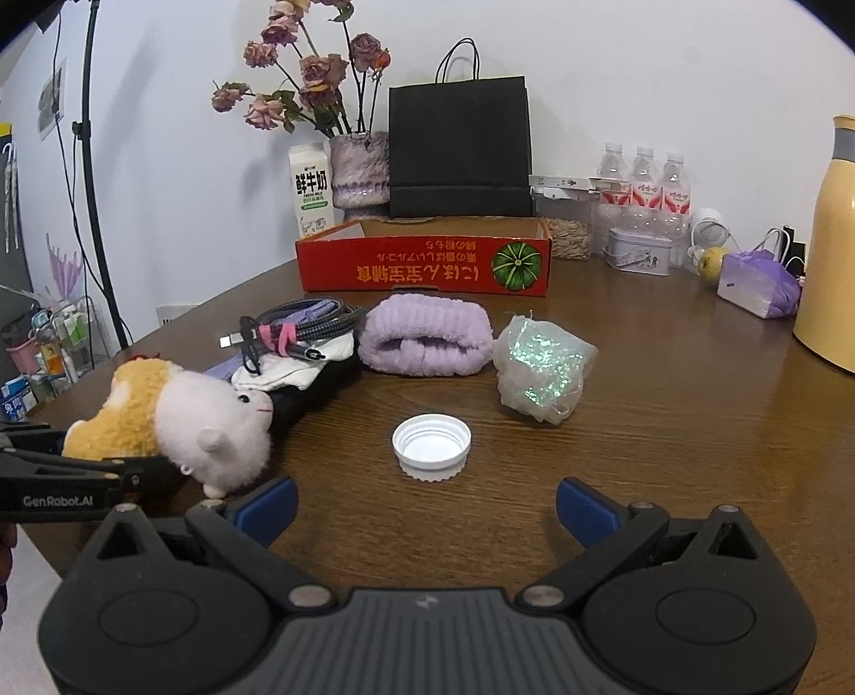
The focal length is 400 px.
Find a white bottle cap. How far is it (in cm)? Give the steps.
Position in the image: (432, 445)
Edges: (394, 447), (469, 447)
Size in the image = 469 - 394 = 75 px
Actual size ~ 3.9 cm
Distance from the camera = focal length * actual size / size in the image = 400 * 3.9 / 75 = 20.8 cm
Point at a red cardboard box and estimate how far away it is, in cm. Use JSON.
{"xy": [447, 254], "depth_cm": 45.2}
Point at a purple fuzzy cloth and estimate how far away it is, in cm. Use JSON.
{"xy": [414, 334], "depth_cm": 28.5}
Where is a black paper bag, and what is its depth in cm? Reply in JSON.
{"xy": [458, 138], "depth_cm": 58.4}
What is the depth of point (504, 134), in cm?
55.1
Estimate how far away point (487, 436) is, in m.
0.234
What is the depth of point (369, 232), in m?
0.680
